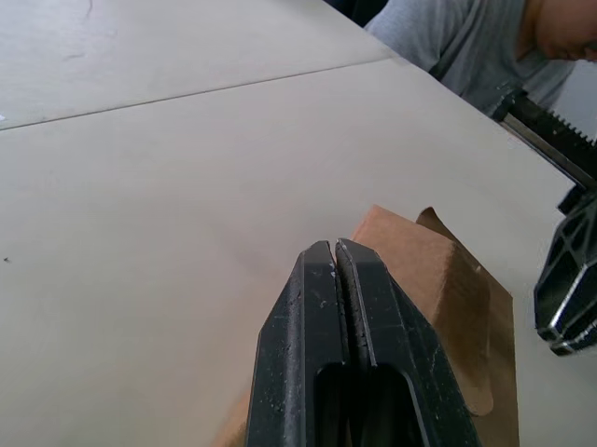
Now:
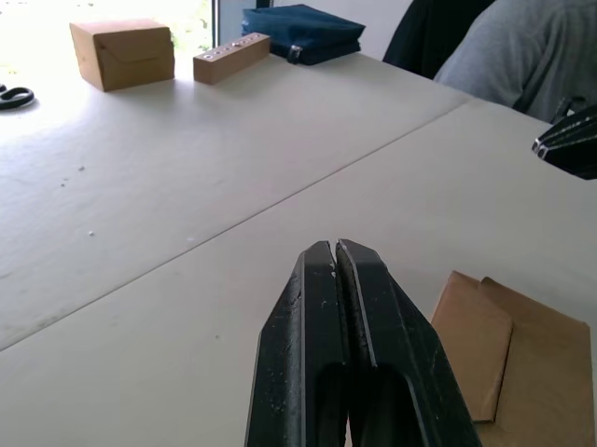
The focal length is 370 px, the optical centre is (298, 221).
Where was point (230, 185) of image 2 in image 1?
[90, 68]
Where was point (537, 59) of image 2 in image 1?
[458, 27]
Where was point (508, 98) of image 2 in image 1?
[426, 62]
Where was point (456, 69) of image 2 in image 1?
[382, 20]
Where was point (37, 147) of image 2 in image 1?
out of view
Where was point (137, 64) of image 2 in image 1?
out of view
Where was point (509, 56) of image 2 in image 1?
[434, 17]
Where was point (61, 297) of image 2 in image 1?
out of view
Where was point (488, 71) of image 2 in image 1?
[412, 28]
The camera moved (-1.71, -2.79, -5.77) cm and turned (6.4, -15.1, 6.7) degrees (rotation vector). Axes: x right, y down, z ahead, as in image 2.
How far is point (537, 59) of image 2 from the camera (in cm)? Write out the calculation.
Same point in image 1: (458, 27)
Lens distortion: small
With the camera's turn undone = (458, 27) rotated by (-6.4, 15.1, -6.7) degrees = (552, 27)
Disparity in y = 27 - 59 = -32 px
Pixels from centre = 27 - 221 = -194 px
Depth = (focal length * move down - pixels from centre * move ahead) / disparity = (370 * (-2.79) - (-194) * (-5.77)) / (-32) = (-1032.3 - 1119.38) / (-32) = -2151.68 / (-32) = 67.2 cm
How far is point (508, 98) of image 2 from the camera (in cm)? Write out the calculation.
Same point in image 1: (426, 62)
Lens distortion: small
With the camera's turn undone = (426, 62) rotated by (-6.4, 15.1, -6.7) degrees = (520, 71)
Disparity in y = 71 - 98 = -27 px
Pixels from centre = 71 - 221 = -150 px
Depth = (focal length * move down - pixels from centre * move ahead) / disparity = (370 * (-2.79) - (-150) * (-5.77)) / (-27) = (-1032.3 - 865.5) / (-27) = -1897.8 / (-27) = 70.3 cm
